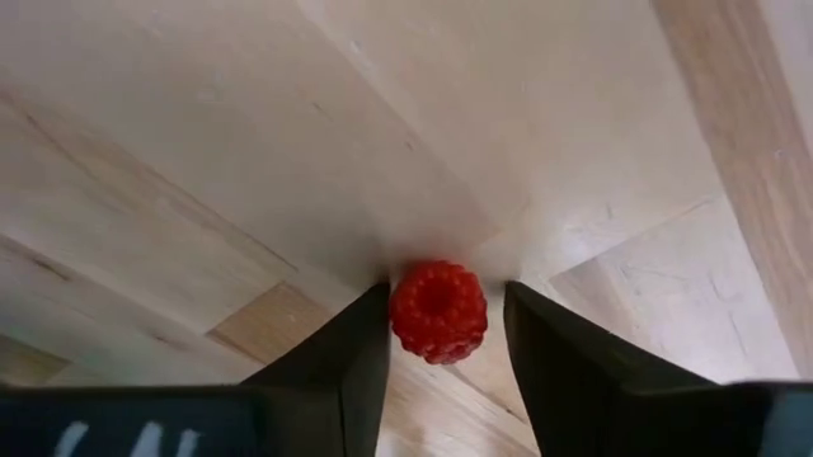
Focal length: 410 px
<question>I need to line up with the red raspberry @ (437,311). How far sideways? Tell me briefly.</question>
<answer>Just about 0.5 cm to the left.</answer>
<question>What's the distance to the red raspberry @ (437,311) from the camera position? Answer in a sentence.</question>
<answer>The camera is 9.8 cm from the red raspberry @ (437,311).</answer>
